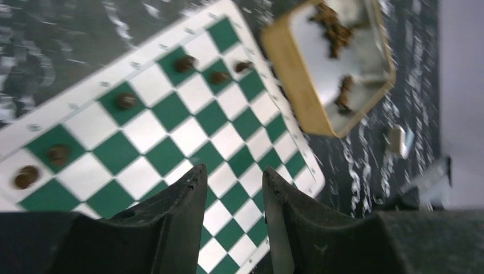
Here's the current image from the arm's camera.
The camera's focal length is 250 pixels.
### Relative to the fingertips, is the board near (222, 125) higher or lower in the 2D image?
higher

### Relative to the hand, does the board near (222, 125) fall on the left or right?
left

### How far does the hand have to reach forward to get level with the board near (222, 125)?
approx. 13.6 centimeters

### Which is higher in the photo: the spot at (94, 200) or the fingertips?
the fingertips

